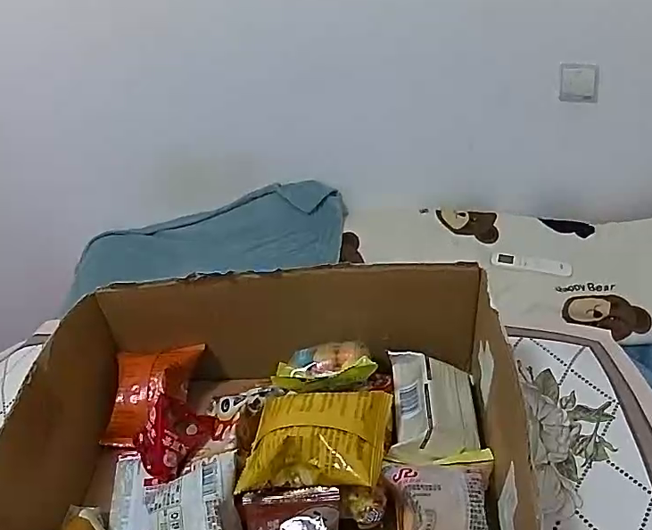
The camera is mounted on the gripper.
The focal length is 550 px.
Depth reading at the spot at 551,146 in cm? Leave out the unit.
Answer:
121.6
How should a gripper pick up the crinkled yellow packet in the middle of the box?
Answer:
Gently, without crushing it
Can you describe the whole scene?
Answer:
An open cardboard box holds a mix of wrapped packets in orange, red, yellow, white and brown. Behind it are a folded blue-green cloth and a cream fabric printed with brown bears, with a white device lying on it. A plain pale wall with a square switch fills the background.
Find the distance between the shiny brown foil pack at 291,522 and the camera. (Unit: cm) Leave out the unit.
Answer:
33.9
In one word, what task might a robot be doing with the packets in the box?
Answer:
Picking
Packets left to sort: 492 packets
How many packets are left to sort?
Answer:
492 packets
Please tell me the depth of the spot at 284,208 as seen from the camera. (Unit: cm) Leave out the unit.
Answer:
137.6
